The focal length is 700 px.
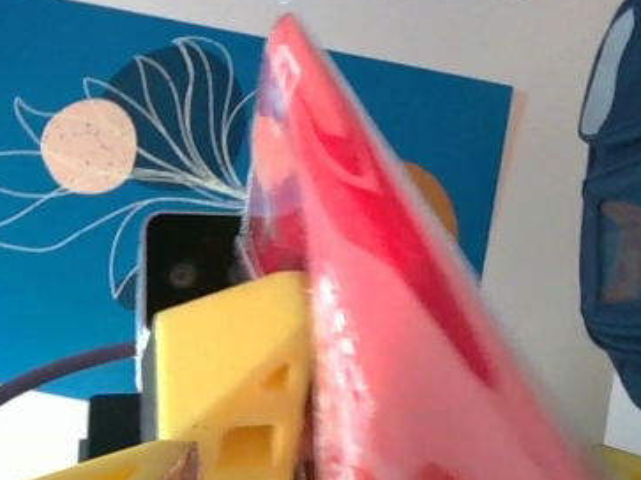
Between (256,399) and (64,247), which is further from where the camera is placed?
(64,247)

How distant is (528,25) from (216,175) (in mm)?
382

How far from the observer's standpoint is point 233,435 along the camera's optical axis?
0.130 meters

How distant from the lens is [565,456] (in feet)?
0.239

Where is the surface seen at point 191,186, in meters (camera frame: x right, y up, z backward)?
(-0.134, 0.057, -0.742)

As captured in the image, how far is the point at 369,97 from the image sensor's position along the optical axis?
0.749m

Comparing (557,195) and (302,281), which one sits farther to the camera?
(557,195)

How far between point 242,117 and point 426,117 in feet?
0.647

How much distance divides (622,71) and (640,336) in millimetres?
200

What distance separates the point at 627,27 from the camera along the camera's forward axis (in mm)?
513

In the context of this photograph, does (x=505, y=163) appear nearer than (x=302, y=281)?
No

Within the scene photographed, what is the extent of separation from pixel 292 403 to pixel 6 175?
0.713 m

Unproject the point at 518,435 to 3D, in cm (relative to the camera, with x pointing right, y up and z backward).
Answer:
(2.2, -2.2, -7.5)

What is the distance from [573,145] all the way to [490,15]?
0.568 feet

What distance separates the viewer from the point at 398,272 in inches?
3.89

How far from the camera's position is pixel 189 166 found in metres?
0.744

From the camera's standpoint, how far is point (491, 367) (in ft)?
0.267

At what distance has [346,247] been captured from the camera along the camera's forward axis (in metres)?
0.110

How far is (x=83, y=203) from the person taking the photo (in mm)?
745

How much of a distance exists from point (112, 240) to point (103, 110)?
0.465 ft

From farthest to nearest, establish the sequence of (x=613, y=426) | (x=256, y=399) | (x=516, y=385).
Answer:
1. (x=613, y=426)
2. (x=256, y=399)
3. (x=516, y=385)

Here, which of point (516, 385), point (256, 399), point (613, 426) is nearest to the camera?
point (516, 385)

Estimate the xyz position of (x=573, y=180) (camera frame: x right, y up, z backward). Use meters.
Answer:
(0.272, 0.064, -0.726)
